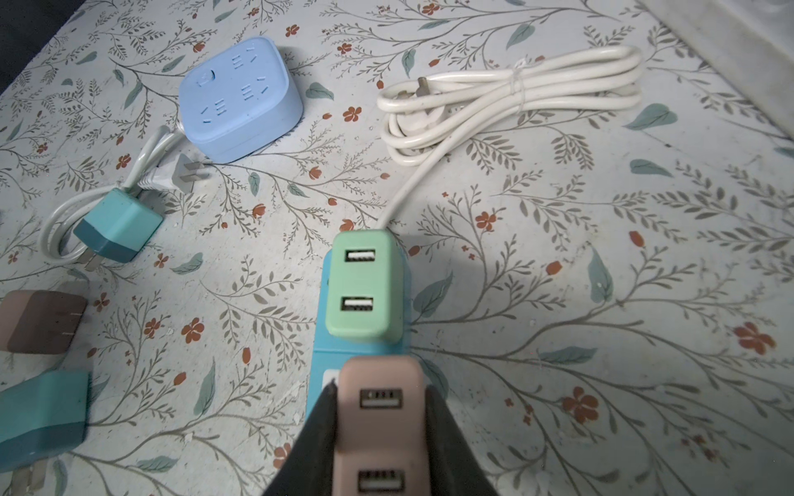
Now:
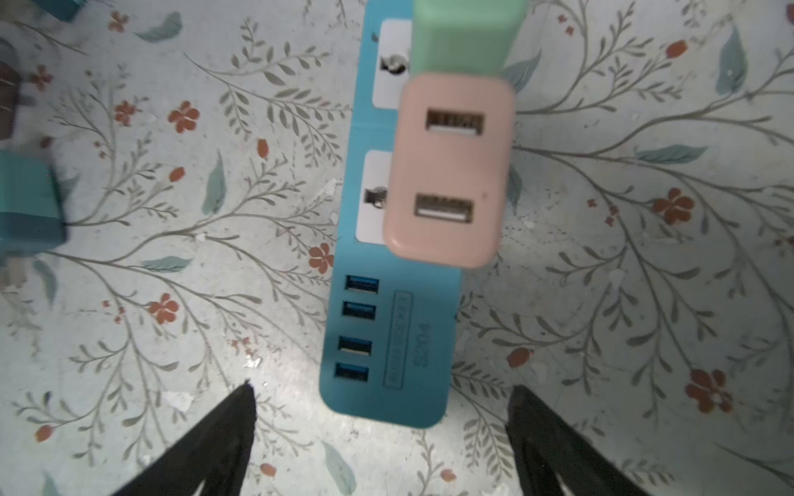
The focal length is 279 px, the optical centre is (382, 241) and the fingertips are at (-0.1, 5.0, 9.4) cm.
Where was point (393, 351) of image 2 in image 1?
out of view
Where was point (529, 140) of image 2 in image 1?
[450, 345]
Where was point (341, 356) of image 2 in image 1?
out of view
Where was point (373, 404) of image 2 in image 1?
out of view
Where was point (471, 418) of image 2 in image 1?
out of view
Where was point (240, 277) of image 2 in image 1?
[214, 478]
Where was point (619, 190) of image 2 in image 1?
[530, 390]
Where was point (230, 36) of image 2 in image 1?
[234, 268]
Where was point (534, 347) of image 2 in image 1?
out of view
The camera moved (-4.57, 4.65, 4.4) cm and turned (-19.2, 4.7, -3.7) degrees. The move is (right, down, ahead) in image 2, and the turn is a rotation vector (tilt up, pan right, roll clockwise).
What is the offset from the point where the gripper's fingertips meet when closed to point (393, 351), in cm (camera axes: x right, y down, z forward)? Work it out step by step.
Match in image 1: out of view, so can't triangulate
Depth by eye ≈ 10.2 cm
Right of the camera ≈ 0.4 cm
Down from the camera ≈ 3.8 cm
From the fingertips = (right, down, depth) - fingertips = (0.4, 3.8, 10.2) - (-0.1, 5.0, 9.4) = (0.5, -1.2, 0.8) cm
Is that point where the fingertips would close? maybe
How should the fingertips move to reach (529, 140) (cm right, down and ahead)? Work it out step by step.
Match in image 1: (450, 345)
Lens distortion: small
Corrected for the turn = (450, 345) rotated by (19.2, -4.7, 3.7) degrees = (419, 249)
Shift in x = 419 - 529 = -110 px
Pixels from centre = 419 - 382 = 37 px
Depth = (focal length * move right - pixels from centre * move ahead) / shift = (279 * (-4.57) - 37 * 4.4) / (-110) = (-1275.03 - 162.8) / (-110) = -1437.83 / (-110) = 13.1 cm
Right of the camera ≈ 6.9 cm
Down from the camera ≈ -4.5 cm
From the fingertips = (right, down, depth) - fingertips = (6.9, -4.5, 13.1) - (-0.1, 5.0, 9.4) = (7.0, -9.5, 3.7) cm
Is that point where the fingertips would close? no
